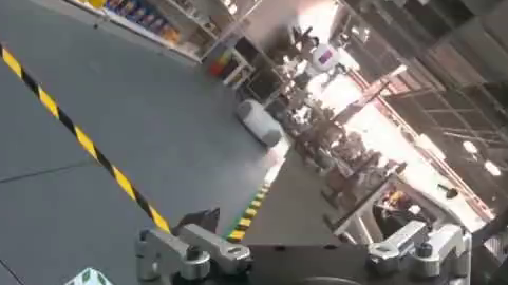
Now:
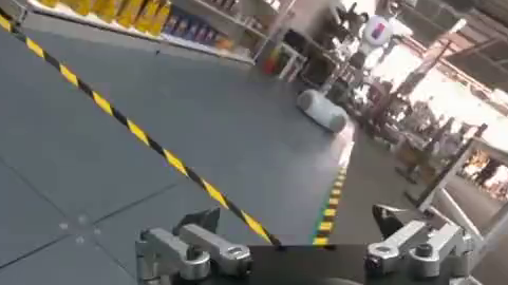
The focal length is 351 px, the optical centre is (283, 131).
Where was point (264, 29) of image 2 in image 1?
[217, 30]
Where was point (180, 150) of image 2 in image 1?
[93, 131]
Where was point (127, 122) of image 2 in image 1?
[37, 90]
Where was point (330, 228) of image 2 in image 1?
[241, 237]
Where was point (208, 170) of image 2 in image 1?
[121, 157]
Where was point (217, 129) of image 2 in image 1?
[142, 118]
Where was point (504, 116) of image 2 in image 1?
[425, 160]
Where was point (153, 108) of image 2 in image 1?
[74, 81]
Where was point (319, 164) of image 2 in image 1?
[246, 174]
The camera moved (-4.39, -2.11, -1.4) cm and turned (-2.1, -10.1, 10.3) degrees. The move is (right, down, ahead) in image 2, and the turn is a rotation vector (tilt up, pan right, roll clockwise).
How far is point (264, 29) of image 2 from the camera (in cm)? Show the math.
Same point in image 1: (217, 30)
Lens distortion: small
Without the rotation = (217, 30) rotated by (2.1, 10.1, -10.3) degrees = (261, 26)
Parallax in x = 261 - 264 = -3 px, too small to triangulate
Depth by eye ≈ 423.0 cm
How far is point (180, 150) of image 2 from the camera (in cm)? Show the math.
Same point in image 1: (93, 131)
Lens distortion: small
Without the rotation = (93, 131) rotated by (2.1, 10.1, -10.3) degrees = (168, 145)
Parallax in x = 168 - 180 = -12 px
Pixels from centre = 168 - 283 = -115 px
Depth = (focal length * move right - pixels from centre * move ahead) / parallax = (351 * (-4.39) - (-115) * (-1.4)) / (-12) = (-1540.89 - 161) / (-12) = -1701.89 / (-12) = 141.8 cm
